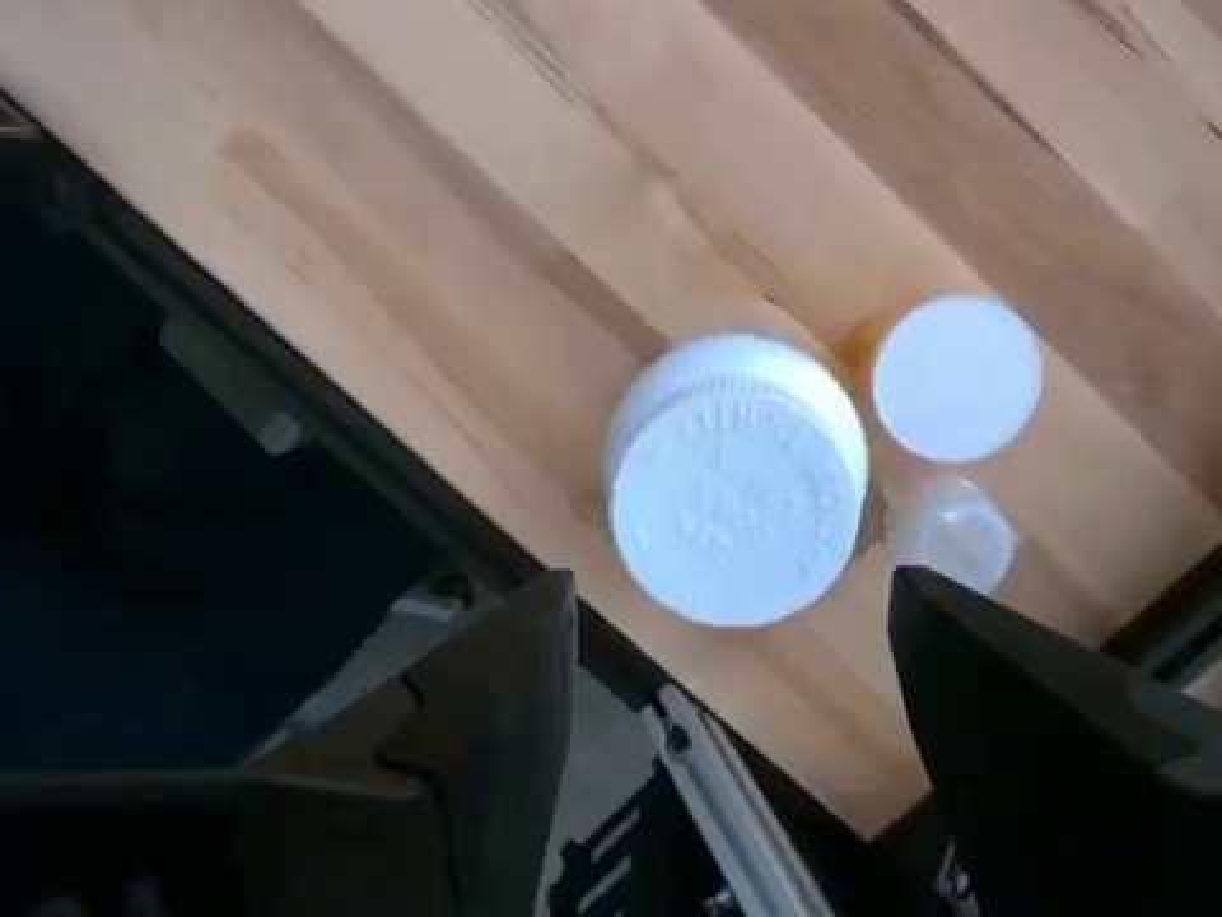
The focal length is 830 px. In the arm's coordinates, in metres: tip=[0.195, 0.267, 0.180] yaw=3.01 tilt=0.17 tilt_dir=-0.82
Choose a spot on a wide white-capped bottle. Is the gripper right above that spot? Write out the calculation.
Wide white-capped bottle: pixel (734, 513)
Going straight down, the gripper lands at: (762, 477)
Offset right in the image: about -0.005 m
Offset up in the image: about -0.008 m
Image right, in the arm's axes = (cos(yaw), sin(yaw)) = (cos(3.01), sin(3.01)) = (-0.991, 0.131)
Image up, in the arm's axes = (-sin(yaw), cos(yaw)) = (-0.131, -0.991)
Move = offset right * image right + offset up * image up = -0.005 * (-0.991, 0.131) + (-0.008) * (-0.131, -0.991) = (0.006, 0.007) m
Target = tip + move = (0.195, 0.267) + (0.006, 0.007) = (0.201, 0.274) m
Length of the move = sqrt(0.006^2 + 0.007^2) = 0.009 m
Lined up (within 0.02 m)? 0.009 < 0.02, so yes
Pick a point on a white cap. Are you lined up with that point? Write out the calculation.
White cap: pixel (955, 380)
Going straight down, the gripper lands at: (762, 477)
Offset right in the image: about 0.050 m
Offset up in the image: about 0.010 m
Image right, in the arm's axes = (cos(yaw), sin(yaw)) = (cos(3.01), sin(3.01)) = (-0.991, 0.131)
Image up, in the arm's axes = (-sin(yaw), cos(yaw)) = (-0.131, -0.991)
Move = offset right * image right + offset up * image up = 0.050 * (-0.991, 0.131) + 0.010 * (-0.131, -0.991) = (-0.051, -0.003) m
Target = tip + move = (0.195, 0.267) + (-0.051, -0.003) = (0.144, 0.264) m
Length of the move = sqrt((-0.051)^2 + (-0.003)^2) = 0.051 m
Lined up (within 0.02 m)? 0.051 >= 0.02, so no
